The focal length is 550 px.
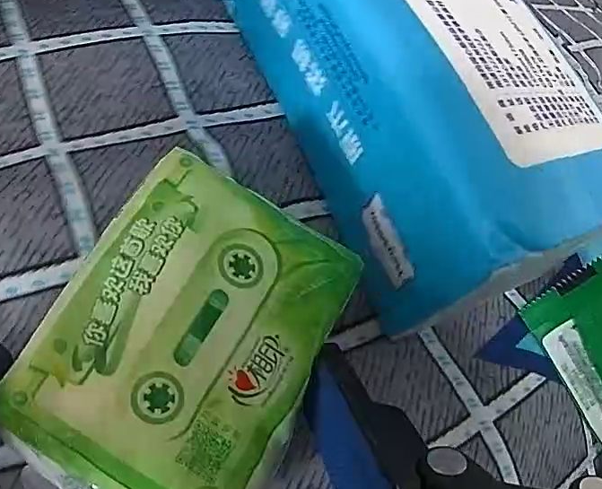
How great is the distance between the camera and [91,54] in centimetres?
15.9

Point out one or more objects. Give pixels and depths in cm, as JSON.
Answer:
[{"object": "checked bedspread", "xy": [22, 126], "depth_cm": 13.9}, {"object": "big blue tissue pack", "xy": [408, 126], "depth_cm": 12.4}, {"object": "green tissue pack", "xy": [180, 364], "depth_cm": 10.3}]

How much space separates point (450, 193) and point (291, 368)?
1.98 inches

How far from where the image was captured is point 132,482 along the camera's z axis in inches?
3.67

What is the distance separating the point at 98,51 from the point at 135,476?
0.426ft

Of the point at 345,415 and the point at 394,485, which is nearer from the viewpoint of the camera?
the point at 394,485

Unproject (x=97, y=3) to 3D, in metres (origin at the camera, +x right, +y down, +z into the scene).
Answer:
(-0.068, -0.085, 0.170)

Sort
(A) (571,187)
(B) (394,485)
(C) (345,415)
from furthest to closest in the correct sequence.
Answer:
(A) (571,187)
(C) (345,415)
(B) (394,485)

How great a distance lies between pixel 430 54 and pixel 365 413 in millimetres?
84

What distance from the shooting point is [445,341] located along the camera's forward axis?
6.39 inches

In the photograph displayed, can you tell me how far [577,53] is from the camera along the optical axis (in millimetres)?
283

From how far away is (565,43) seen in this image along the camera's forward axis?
0.282 metres

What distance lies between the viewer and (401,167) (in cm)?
13.0

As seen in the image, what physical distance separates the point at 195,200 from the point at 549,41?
12.9 cm

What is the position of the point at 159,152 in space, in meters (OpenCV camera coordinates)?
(-0.040, -0.026, 0.152)

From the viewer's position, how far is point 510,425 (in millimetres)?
155

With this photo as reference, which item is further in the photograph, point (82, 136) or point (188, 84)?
point (188, 84)

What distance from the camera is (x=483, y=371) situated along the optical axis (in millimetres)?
161
